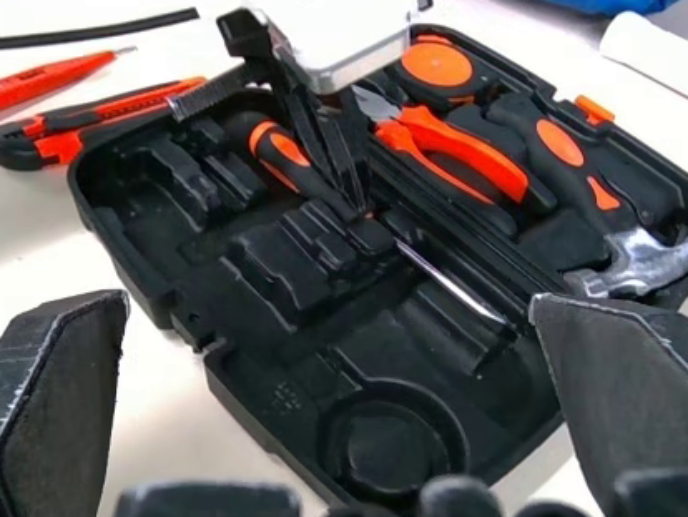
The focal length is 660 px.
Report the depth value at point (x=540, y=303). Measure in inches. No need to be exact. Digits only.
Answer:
4
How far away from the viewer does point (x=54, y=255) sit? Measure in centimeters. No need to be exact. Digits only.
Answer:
30
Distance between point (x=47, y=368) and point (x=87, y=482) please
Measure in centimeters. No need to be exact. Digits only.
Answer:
2
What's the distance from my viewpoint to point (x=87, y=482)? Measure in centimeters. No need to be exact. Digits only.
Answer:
8
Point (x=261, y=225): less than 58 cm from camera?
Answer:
yes
